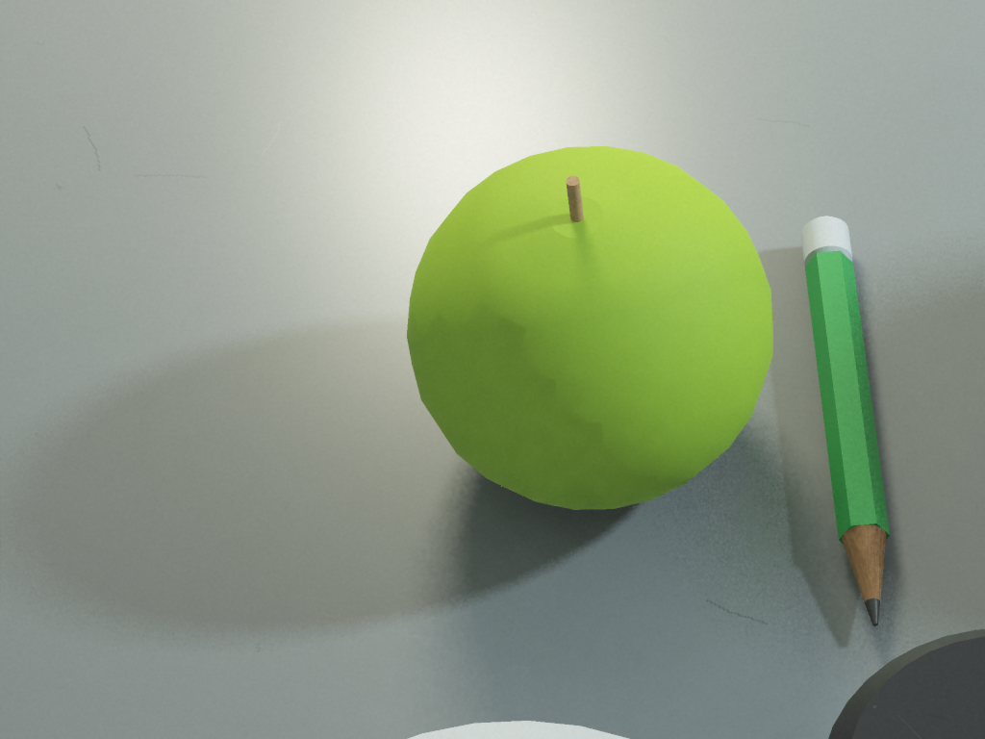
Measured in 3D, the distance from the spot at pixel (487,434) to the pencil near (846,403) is 7.8 cm.
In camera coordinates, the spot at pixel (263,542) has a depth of 70.1 cm.
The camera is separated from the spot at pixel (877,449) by 69.4 cm.
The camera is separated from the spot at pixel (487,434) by 66.5 cm.
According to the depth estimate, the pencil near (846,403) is 69.7 cm from the camera.
